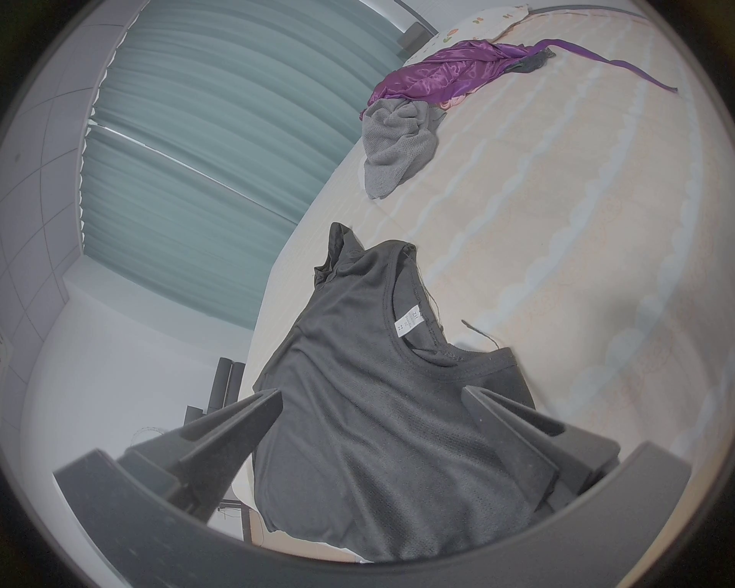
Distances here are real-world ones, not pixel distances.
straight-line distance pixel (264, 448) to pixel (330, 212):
691 mm
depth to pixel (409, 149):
262 mm
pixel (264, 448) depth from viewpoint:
335 mm
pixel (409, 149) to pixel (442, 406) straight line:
333 mm
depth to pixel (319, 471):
192 mm
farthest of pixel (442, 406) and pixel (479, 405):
Pixel (442, 406)
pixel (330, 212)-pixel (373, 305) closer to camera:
Pixel (373, 305)
